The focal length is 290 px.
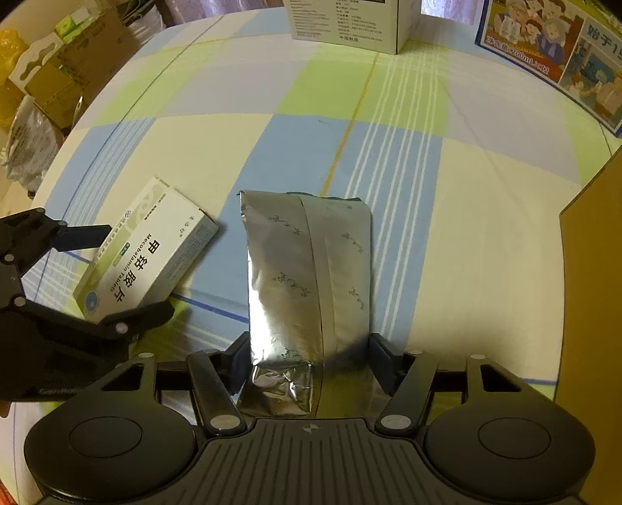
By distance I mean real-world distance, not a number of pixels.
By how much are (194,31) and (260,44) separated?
6.63 inches

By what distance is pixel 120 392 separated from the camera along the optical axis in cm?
6.0

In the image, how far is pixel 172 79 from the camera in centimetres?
27.4

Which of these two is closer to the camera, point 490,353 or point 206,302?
point 490,353

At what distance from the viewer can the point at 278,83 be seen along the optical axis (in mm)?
237

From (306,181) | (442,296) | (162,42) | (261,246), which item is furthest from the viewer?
(162,42)

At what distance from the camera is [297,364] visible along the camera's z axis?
0.359ft

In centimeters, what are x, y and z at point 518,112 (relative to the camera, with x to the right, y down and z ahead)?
(20.2, -15.0, 19.4)

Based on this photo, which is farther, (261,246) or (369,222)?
(369,222)

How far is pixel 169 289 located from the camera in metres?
0.178

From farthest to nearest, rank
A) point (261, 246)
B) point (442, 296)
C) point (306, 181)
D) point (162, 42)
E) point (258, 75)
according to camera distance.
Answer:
point (162, 42) → point (258, 75) → point (306, 181) → point (442, 296) → point (261, 246)

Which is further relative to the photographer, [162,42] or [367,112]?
[162,42]

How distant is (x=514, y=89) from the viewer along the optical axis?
8.00 inches

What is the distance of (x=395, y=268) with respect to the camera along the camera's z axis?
16.9cm

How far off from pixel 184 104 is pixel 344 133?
0.579ft

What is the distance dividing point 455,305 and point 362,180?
0.332 feet

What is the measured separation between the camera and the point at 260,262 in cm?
11.6

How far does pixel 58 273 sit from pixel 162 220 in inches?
6.29

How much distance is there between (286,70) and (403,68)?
0.116 metres

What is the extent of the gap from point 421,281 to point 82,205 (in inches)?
12.47

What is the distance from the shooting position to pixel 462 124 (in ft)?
0.641

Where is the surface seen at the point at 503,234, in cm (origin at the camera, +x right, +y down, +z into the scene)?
(13.2, -2.3, 16.4)

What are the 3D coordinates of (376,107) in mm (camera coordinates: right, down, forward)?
(57, -133, 211)
